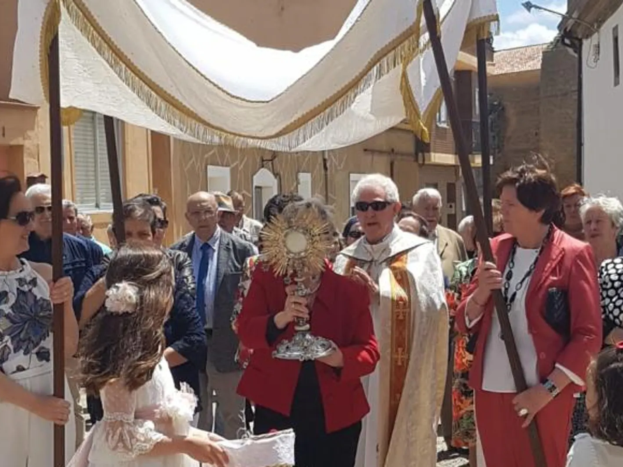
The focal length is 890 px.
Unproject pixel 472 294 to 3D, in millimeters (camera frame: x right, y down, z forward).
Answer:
(763, 288, 4233)

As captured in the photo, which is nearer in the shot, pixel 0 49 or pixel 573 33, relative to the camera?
pixel 0 49

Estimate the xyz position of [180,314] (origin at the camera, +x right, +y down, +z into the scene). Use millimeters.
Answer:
(-679, 423, 4602)

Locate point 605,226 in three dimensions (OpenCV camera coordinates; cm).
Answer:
(176, -4, 539)

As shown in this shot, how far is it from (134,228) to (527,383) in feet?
7.40

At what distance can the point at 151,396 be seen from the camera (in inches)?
128

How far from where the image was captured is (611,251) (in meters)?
5.45

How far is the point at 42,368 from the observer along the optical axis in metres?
3.67

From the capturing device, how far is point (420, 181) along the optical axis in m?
24.6

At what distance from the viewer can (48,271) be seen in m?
3.94

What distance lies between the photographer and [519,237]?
428 centimetres

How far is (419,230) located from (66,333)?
304 cm

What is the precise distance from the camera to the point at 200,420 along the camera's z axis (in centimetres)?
561

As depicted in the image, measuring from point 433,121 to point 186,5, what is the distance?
142 cm

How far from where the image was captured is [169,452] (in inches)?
127

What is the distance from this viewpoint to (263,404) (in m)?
3.97

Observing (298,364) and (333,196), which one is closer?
(298,364)

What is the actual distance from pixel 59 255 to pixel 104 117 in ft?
4.42

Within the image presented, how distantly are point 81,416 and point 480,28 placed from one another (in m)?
2.69

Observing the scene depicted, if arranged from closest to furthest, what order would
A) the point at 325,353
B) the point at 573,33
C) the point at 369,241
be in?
the point at 325,353 < the point at 369,241 < the point at 573,33

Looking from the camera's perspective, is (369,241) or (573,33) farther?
(573,33)

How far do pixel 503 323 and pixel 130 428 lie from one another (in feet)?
5.75

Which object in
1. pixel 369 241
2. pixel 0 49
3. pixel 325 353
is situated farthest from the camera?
pixel 0 49
